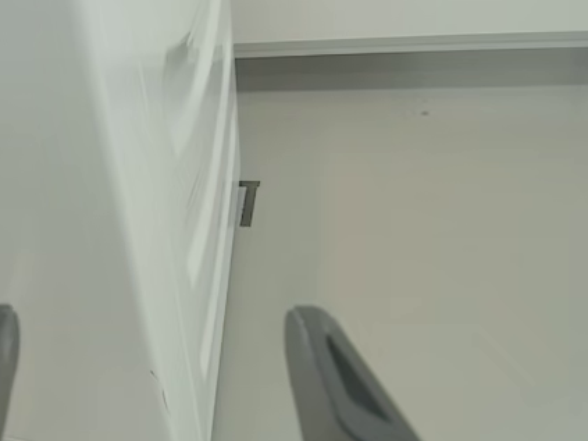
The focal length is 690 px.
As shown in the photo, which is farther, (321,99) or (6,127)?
(321,99)

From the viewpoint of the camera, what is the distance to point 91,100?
9.24 inches

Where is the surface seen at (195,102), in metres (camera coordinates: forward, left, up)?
(0.450, 0.064, 0.077)

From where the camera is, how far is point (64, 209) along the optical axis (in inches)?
10.34

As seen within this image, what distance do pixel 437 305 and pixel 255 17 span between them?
1.305 feet

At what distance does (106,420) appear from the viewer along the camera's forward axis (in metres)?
0.35

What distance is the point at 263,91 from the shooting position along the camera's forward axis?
3.125 ft

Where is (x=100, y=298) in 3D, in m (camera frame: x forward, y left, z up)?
(0.294, 0.084, -0.032)

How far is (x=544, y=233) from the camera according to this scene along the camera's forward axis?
726mm

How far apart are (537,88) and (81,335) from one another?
762mm

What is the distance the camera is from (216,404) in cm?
54.9

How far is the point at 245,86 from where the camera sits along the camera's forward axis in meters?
0.96

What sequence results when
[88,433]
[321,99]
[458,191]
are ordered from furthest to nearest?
1. [321,99]
2. [458,191]
3. [88,433]

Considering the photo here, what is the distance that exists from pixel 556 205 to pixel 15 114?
0.63m

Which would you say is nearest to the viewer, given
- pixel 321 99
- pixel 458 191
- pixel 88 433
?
pixel 88 433

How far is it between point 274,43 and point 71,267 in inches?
24.50

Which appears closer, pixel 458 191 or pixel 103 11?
pixel 103 11

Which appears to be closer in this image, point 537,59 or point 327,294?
point 327,294

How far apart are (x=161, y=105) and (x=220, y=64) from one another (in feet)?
0.93

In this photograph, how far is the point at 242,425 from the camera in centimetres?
53.4

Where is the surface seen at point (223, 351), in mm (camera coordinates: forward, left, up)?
(594, 60, -111)

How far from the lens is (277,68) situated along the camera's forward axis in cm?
100.0

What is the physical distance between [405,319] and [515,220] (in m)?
0.18
